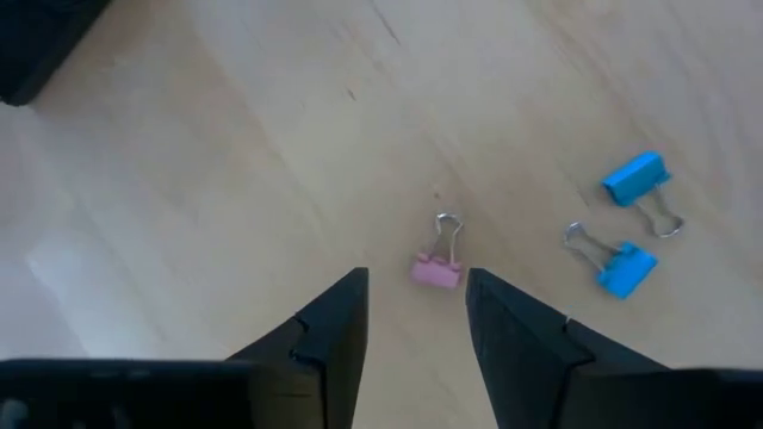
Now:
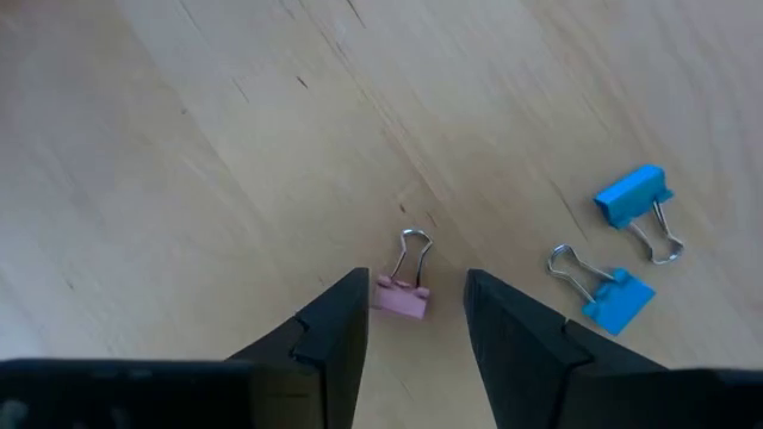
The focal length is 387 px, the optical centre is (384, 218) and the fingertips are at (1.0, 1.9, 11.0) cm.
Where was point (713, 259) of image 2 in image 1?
[714, 232]
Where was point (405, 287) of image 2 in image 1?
[441, 263]
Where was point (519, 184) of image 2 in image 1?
[536, 172]
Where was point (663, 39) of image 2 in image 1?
[659, 44]
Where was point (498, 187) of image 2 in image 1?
[518, 176]
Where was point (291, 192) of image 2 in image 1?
[344, 186]
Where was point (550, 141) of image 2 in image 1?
[561, 135]
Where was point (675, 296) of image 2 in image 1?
[678, 264]
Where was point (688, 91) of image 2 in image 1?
[684, 87]
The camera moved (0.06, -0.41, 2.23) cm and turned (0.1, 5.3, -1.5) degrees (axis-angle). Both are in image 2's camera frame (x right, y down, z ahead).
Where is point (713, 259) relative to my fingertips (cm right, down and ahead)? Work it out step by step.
Match in image 1: (714, 232)
Lens distortion: small
Without the rotation = (714, 232) rotated by (-0.1, -5.3, 1.5) degrees = (656, 239)
Parallax in x = 656 - 713 = -57 px
Pixels from centre = 656 - 384 = 272 px
Depth = (focal length * move right - pixels from centre * move ahead) / parallax = (387 * 0.06 - 272 * 2.23) / (-57) = (23.22 - 606.56) / (-57) = -583.34 / (-57) = 10.2 cm
Right of the camera = (x - centre x) * depth / focal length = (713 - 384) * 10.2 / 387 = 8.7 cm
Down from the camera = (y - centre y) * depth / focal length = (259 - 218) * 10.2 / 387 = 1.1 cm
Offset = (right, down, depth) - fingertips = (8.7, 1.1, 10.2) - (1.0, 1.9, 11.0) = (7.7, -0.8, -0.8) cm
Between the fingers? no
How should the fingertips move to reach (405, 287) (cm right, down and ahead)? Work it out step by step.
Match in image 1: (441, 263)
Lens distortion: small
Without the rotation = (441, 263) rotated by (-0.1, -5.3, 1.5) degrees = (404, 264)
Parallax in y = 264 - 287 = -23 px
Pixels from centre = 264 - 218 = 46 px
Depth = (focal length * move down - pixels from centre * move ahead) / parallax = (387 * (-0.41) - 46 * 2.23) / (-23) = (-158.67 - 102.58) / (-23) = -261.25 / (-23) = 11.4 cm
Right of the camera = (x - centre x) * depth / focal length = (405 - 384) * 11.4 / 387 = 0.6 cm
Down from the camera = (y - centre y) * depth / focal length = (287 - 218) * 11.4 / 387 = 2.0 cm
Offset = (right, down, depth) - fingertips = (0.6, 2.0, 11.4) - (1.0, 1.9, 11.0) = (-0.4, 0.1, 0.4) cm
Between the fingers? yes
